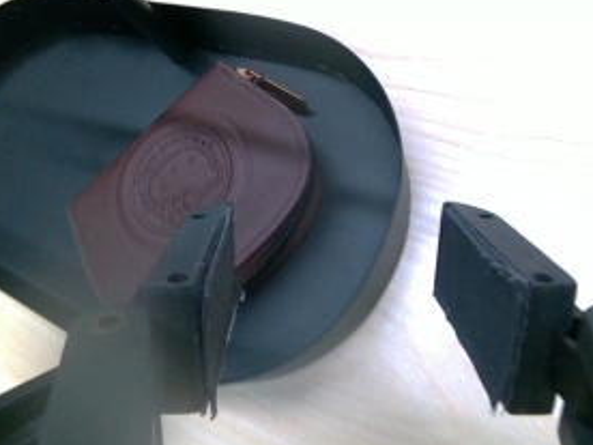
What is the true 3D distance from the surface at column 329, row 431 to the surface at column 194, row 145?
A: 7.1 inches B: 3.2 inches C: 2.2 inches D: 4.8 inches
D
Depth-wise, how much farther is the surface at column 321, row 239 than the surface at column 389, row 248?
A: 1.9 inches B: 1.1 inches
B
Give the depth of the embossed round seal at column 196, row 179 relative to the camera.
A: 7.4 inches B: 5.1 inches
A
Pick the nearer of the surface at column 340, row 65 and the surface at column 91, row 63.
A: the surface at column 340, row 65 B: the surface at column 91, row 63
A
